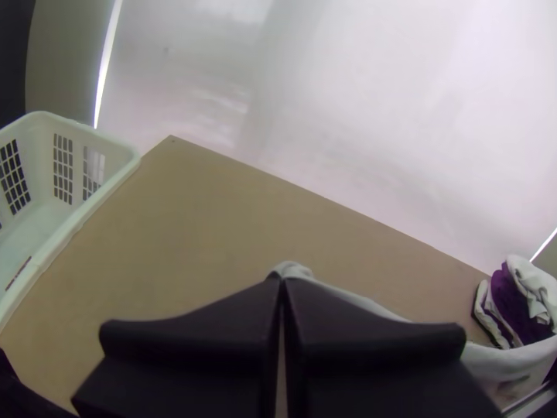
### The point at (494, 185) — depth?
It's 66.2 cm away.

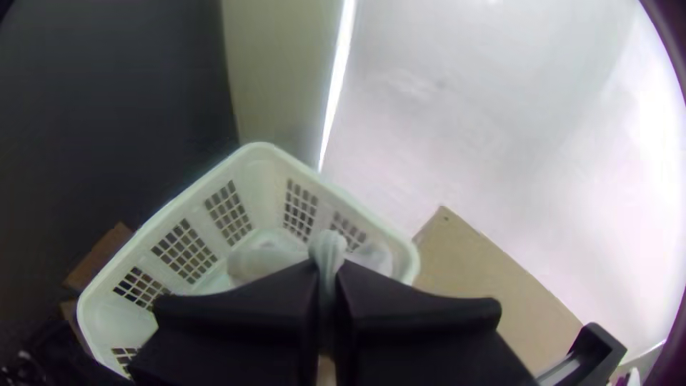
### The point at (461, 8) — depth?
It's 29.4 cm away.

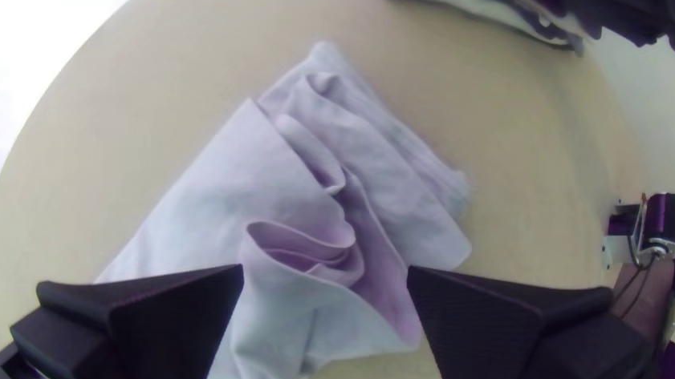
### The point at (205, 329) — depth?
It's 7.3 cm away.

